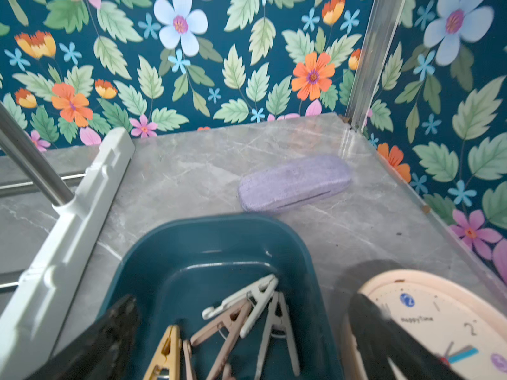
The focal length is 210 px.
Should the clock at (x=438, y=315) go down or up in the frame in order to reach the dark teal bin at (x=208, y=249)?
=> up
Thinking about the clock at (x=438, y=315), would the purple case at (x=293, y=184) need to go farther away from the camera or closer to the camera to end up in the same spot?
=> closer
Look at the clothespins at (x=240, y=326). Is the purple case at (x=293, y=184) closer to the camera than that, or farther?
=> farther
In this wrist photo, which way must the clock at (x=438, y=315) be shifted sideways to sit at the horizontal centre?
=> left
The clothespins at (x=240, y=326) is where the clock at (x=438, y=315) has to end up. Which way does it move, left or right?
=> left
Which horizontal direction does the purple case at (x=293, y=184) take toward the dark teal bin at (x=208, y=249) in this image, right or left?
=> left
